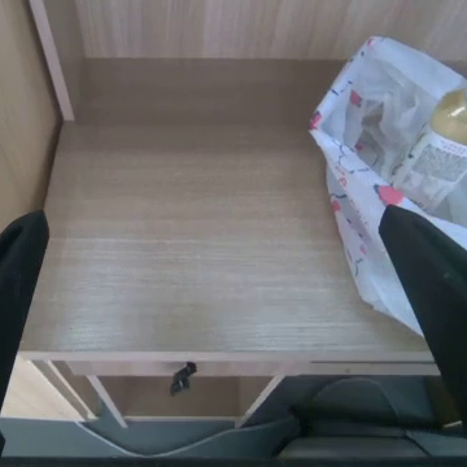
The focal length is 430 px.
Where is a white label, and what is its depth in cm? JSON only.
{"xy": [439, 160], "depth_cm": 43.6}
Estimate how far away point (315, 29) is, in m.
0.628
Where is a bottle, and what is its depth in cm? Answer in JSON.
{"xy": [462, 130], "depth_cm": 40.6}
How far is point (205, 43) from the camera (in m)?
0.647
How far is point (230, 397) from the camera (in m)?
0.979
